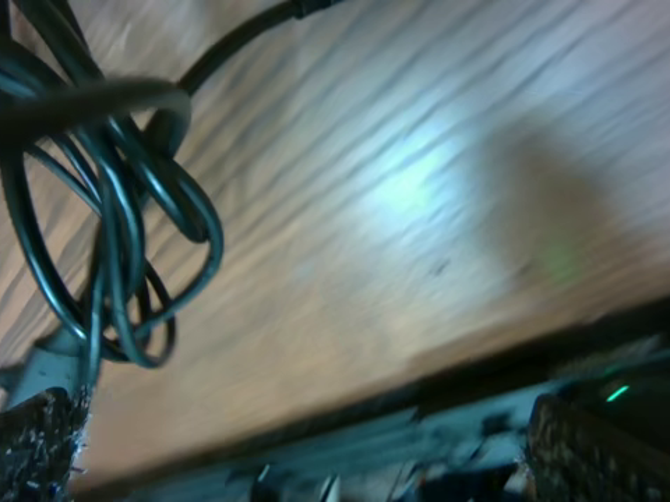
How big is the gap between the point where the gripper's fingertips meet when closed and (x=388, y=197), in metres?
0.107

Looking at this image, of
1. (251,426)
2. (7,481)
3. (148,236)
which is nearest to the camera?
(7,481)

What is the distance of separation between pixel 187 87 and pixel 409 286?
130 mm

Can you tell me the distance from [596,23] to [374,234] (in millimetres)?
104

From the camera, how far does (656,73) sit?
14.5cm

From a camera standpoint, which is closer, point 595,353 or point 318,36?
point 318,36

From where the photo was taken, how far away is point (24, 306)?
0.247 metres

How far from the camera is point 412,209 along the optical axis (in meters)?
0.186

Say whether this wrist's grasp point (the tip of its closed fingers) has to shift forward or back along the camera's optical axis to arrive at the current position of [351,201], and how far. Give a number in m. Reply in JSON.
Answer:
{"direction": "forward", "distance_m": 0.090}

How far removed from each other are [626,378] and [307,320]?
0.145 metres

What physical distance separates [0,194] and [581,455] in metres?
0.230

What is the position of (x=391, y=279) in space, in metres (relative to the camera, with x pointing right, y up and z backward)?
(0.026, -0.013, -0.215)

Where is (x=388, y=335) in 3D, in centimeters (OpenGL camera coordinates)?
(2.8, -4.5, -24.4)

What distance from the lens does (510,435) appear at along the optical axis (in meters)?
0.273

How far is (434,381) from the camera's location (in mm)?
254

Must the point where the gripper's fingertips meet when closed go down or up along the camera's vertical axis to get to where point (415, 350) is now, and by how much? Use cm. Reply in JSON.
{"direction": "down", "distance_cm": 2.1}

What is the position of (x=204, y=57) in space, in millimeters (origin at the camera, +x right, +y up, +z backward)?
(-43, 63, -145)

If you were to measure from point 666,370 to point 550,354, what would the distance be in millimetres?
58

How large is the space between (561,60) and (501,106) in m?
0.021

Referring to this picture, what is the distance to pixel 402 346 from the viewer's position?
250mm

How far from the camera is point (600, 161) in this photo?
0.547ft

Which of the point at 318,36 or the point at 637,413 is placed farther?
the point at 637,413

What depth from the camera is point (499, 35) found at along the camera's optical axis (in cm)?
13.9

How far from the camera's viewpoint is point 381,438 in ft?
0.954

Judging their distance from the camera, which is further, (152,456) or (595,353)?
(152,456)

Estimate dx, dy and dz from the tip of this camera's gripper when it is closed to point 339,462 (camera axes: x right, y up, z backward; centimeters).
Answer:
(0.8, -11.3, -22.2)

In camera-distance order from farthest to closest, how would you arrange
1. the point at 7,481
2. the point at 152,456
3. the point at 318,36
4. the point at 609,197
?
the point at 152,456, the point at 609,197, the point at 318,36, the point at 7,481
